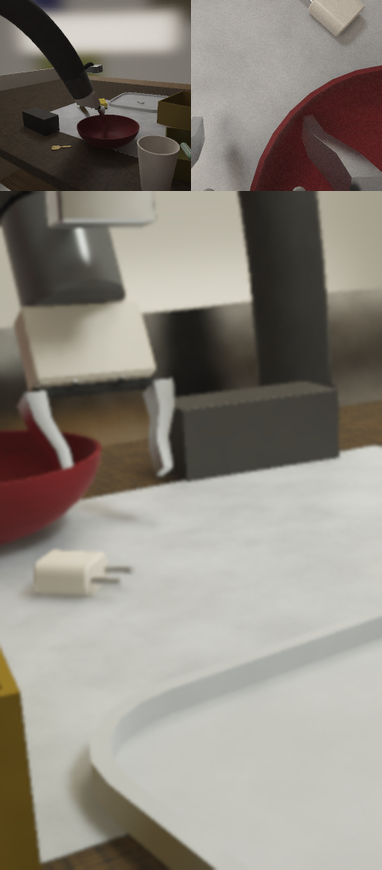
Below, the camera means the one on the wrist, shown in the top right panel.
Does the charger at (335, 13) sit beyond the 9 cm mark from the camera?
a. No b. Yes
-> b.
What distance is the spot at (297, 36) from the camera at?
a. 37.7 cm b. 11.6 cm c. 20.9 cm d. 68.0 cm
-> c.
Estimate how far the spot at (274, 54) lies from the spot at (352, 66) in the physical scene.
a. 13.7 cm b. 6.7 cm
-> b.
